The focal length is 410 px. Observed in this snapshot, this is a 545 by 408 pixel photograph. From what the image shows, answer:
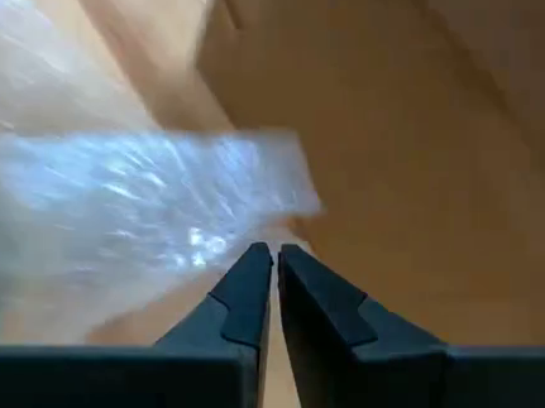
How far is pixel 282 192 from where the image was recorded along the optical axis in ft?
0.847

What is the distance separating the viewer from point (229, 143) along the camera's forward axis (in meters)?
0.266

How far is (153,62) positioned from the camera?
0.874 feet

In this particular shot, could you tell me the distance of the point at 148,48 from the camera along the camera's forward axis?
269 mm

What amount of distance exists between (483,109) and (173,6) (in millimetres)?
231

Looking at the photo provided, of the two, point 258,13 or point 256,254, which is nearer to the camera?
point 256,254

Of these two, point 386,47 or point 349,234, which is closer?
point 386,47

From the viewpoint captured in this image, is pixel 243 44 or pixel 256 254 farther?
pixel 243 44

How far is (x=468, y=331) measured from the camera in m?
0.200

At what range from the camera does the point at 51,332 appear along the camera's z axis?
191 millimetres

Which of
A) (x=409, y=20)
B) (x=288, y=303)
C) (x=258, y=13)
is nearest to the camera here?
(x=288, y=303)

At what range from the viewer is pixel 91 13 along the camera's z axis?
10.30 inches

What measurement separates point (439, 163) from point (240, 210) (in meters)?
0.122

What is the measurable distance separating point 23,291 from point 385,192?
18.2 centimetres

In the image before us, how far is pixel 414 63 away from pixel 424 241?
0.081 metres

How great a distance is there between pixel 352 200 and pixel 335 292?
149 millimetres

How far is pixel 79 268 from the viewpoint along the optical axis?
0.206 meters

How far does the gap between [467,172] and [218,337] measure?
13.6 cm

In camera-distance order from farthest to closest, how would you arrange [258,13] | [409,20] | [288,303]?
1. [258,13]
2. [409,20]
3. [288,303]

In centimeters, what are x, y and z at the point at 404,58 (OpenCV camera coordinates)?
(5.1, -5.7, 16.3)

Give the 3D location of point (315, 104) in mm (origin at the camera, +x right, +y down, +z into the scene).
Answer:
(22, -51, 212)

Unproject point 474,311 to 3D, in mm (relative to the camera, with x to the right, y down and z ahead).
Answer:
(91, 49, 191)

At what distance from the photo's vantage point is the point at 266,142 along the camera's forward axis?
0.257 metres
